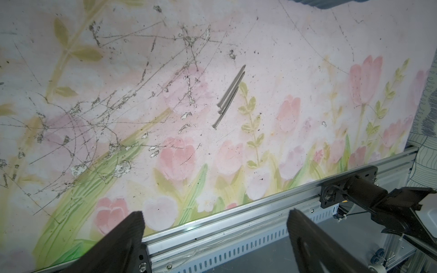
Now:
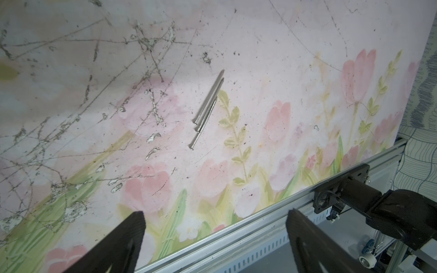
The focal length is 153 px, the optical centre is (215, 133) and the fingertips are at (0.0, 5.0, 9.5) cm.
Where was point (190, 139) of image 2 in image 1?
[214, 121]
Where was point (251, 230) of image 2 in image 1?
[260, 214]
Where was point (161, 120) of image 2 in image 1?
[194, 101]
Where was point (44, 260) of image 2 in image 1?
[95, 206]
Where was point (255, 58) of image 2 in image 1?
[271, 57]
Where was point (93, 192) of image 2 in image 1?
[137, 155]
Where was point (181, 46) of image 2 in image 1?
[214, 44]
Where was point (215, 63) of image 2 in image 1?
[238, 59]
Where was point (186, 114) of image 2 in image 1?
[212, 98]
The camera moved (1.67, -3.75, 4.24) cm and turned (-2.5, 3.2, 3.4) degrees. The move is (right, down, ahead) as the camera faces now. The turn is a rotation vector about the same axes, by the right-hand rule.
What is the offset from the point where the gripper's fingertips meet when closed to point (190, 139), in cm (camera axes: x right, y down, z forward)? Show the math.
Match in image 1: (214, 121)
Lens distortion: small
With the camera's turn undone = (214, 121) rotated by (2.5, -3.2, -3.4) degrees = (205, 115)
Disparity in y = 115 - 139 = -24 px
Pixels from centre = 115 - 133 = -18 px
Depth = (focal length · move down - pixels from centre · move ahead) / disparity = (153 · (-3.75) - (-18) · 4.24) / (-24) = (-573.75 - (-76.32)) / (-24) = -497.43 / (-24) = 20.7 cm
Right of the camera = (x - centre x) · depth / focal length = (190 - 215) · 20.7 / 153 = -3.4 cm
Down from the camera = (y - centre y) · depth / focal length = (139 - 133) · 20.7 / 153 = 0.8 cm
Offset = (right, down, depth) - fingertips = (-3.4, 0.8, 20.7) - (0.0, 5.0, 9.5) = (-3.4, -4.2, 11.2) cm
Between the fingers? no
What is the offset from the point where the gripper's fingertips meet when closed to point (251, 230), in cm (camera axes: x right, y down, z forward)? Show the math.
Match in image 1: (260, 214)
Lens distortion: small
With the camera's turn undone = (260, 214) rotated by (2.5, -3.2, -3.4) degrees = (254, 202)
Disparity in y = 202 - 230 = -28 px
Pixels from centre = 202 - 133 = 69 px
Depth = (focal length · move down - pixels from centre · move ahead) / disparity = (153 · (-3.75) - 69 · 4.24) / (-28) = (-573.75 - 292.56) / (-28) = -866.31 / (-28) = 30.9 cm
Right of the camera ≈ 7.3 cm
Down from the camera ≈ 18.4 cm
Offset = (right, down, depth) - fingertips = (7.3, 18.4, 30.9) - (0.0, 5.0, 9.5) = (7.3, 13.4, 21.4) cm
Between the fingers? no
